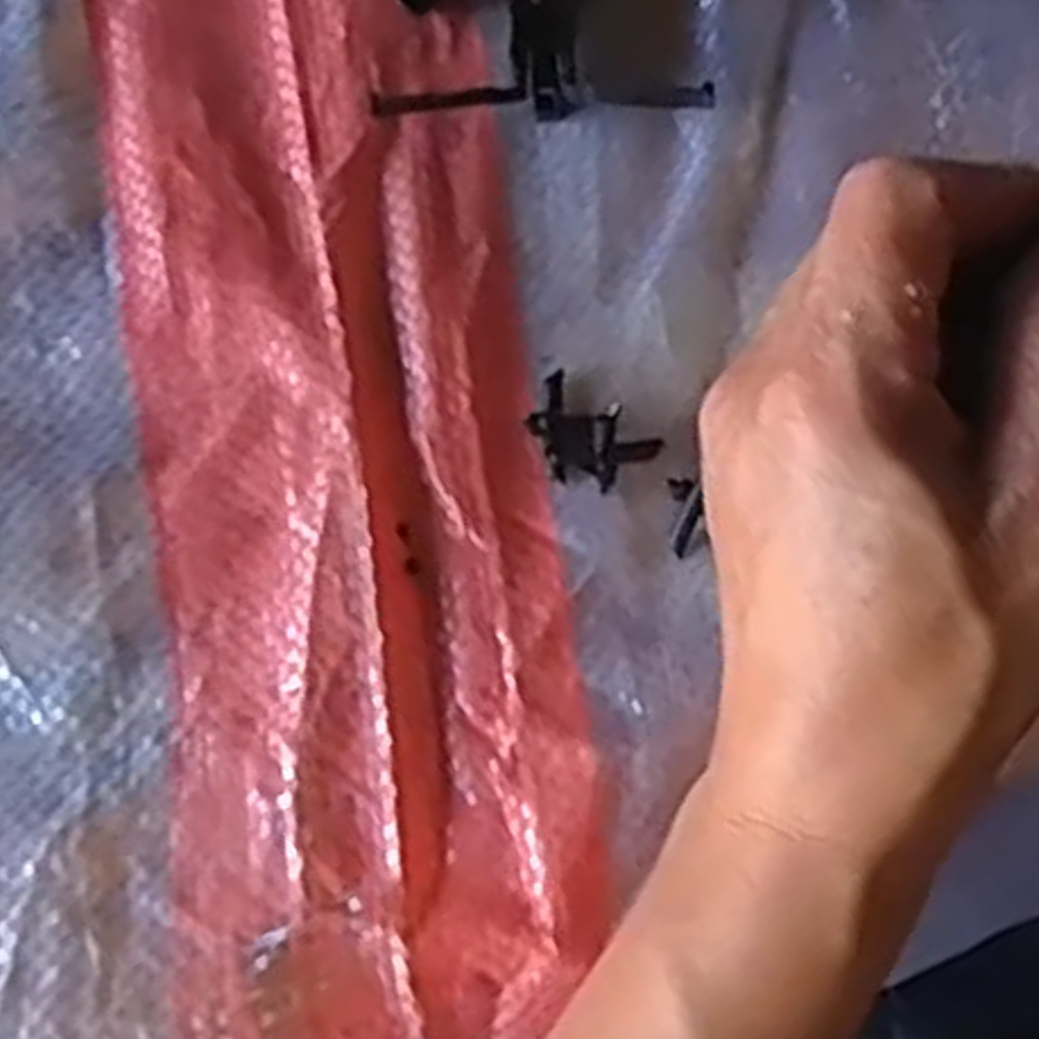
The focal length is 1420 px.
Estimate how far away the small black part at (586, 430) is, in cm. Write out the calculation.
Opposite edges: (542, 384), (658, 459)
Physical size ≈ 3.3 cm
Size in pixels = √((658 - 542)² + (459 - 384)²) = 138 px
Distance from the camera = focal length · physical size / size in pixels = 1420 · 3.3 / 138 = 34.0 cm
